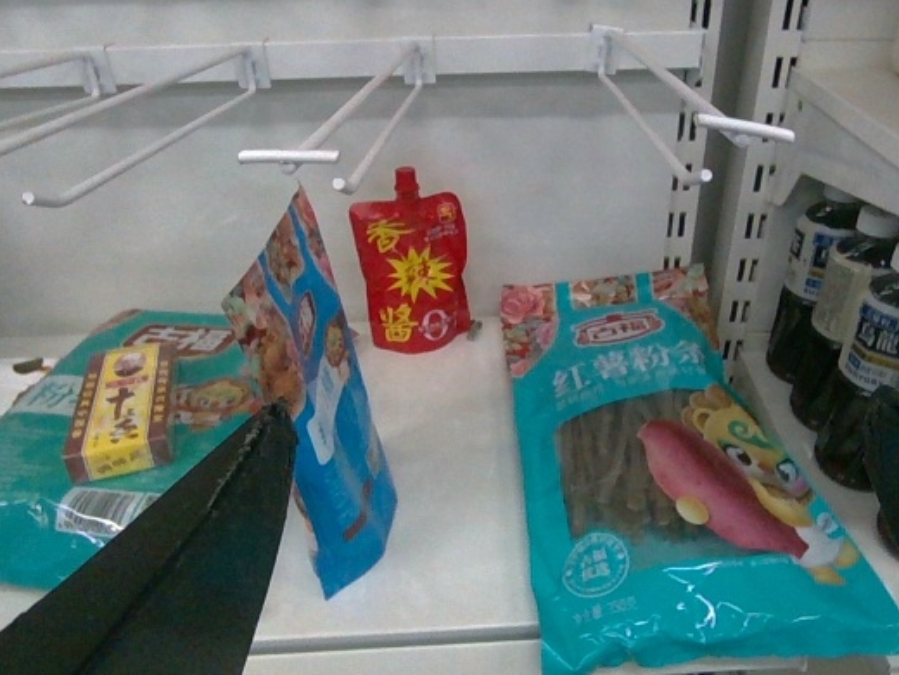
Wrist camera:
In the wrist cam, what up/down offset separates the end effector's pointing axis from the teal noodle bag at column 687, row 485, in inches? down by 10.7
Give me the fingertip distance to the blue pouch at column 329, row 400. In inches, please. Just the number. 13.3
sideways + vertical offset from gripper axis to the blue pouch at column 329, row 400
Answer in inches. left by 4.5 and down by 8.1
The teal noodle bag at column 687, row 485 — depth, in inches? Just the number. 17.4
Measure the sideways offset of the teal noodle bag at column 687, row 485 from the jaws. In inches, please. right by 4.2
